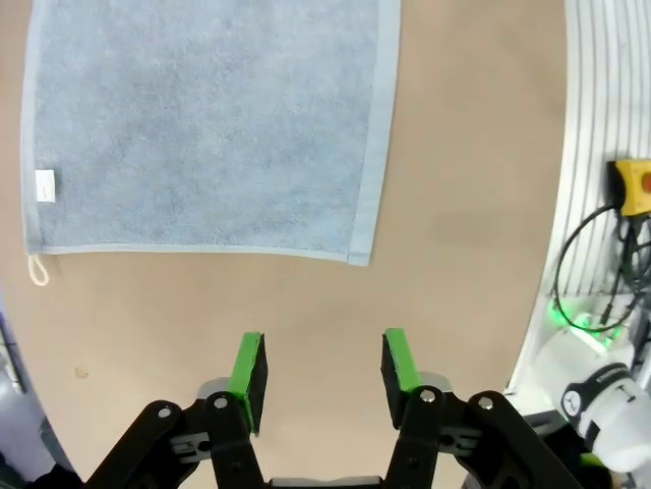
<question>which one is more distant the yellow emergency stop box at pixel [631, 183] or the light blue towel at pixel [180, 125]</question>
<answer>the yellow emergency stop box</answer>
